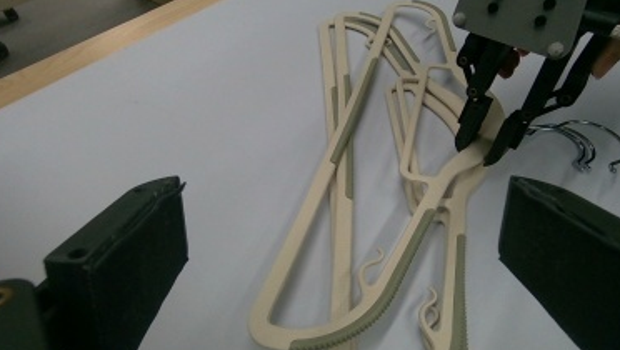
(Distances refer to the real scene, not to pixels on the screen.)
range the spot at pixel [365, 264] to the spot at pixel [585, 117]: 9.8 in
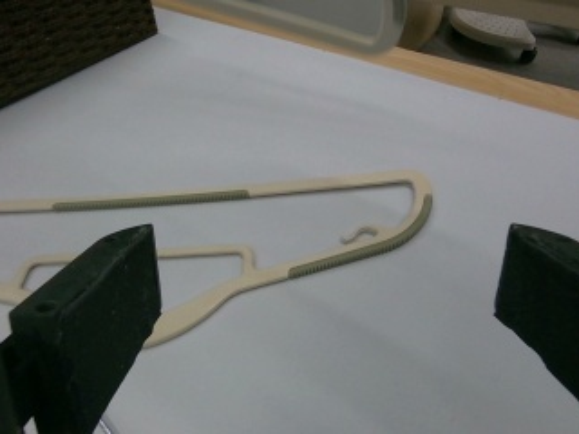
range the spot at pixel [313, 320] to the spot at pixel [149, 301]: 5.8 in
